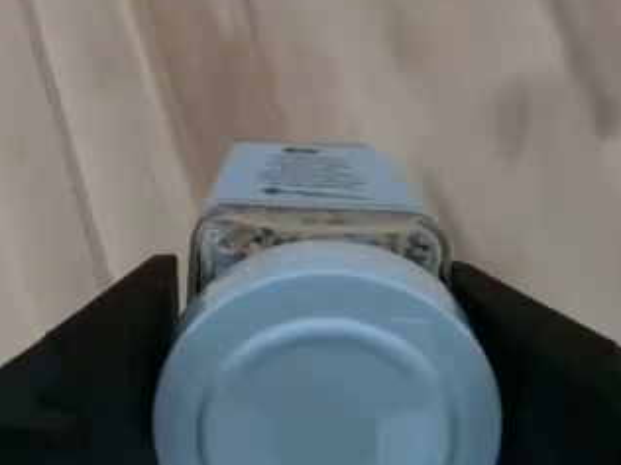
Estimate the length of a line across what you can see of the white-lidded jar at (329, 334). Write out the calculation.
True span ≈ 3.8 cm
Endpoints: (175, 334), (474, 334)
Apparent span = 474 - 175 = 299 px
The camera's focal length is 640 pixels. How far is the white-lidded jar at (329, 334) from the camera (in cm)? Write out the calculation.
Depth = focal length * true span / apparent span = 640 * 3.8 / 299 = 8.1 cm
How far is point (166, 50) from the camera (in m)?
0.304
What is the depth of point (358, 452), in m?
0.082
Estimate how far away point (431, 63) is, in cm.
27.6
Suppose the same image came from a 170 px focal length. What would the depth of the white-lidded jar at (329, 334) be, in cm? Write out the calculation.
Depth = focal length * true span / apparent span = 170 * 3.8 / 299 = 2.2 cm
